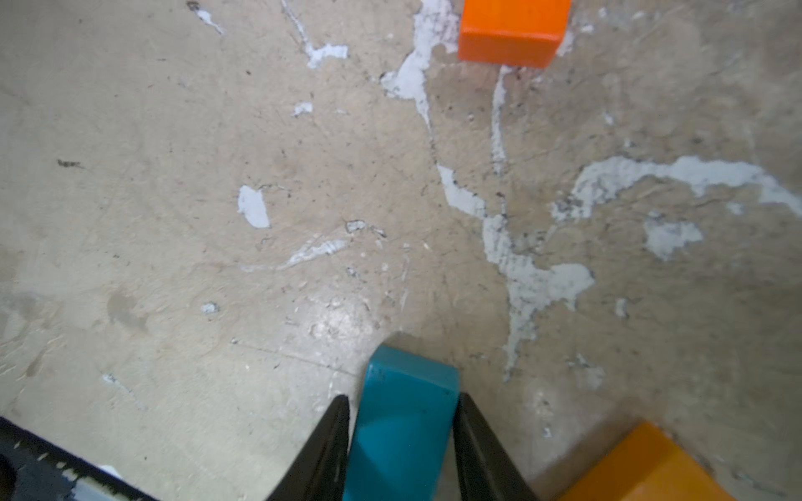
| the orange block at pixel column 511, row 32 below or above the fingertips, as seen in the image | above |
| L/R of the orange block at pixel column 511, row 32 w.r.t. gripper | right |
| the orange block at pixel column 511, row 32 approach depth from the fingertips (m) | 0.034 |
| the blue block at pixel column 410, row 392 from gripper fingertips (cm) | 1.3 |
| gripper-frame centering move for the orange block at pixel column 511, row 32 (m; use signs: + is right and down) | [0.031, -0.103] |
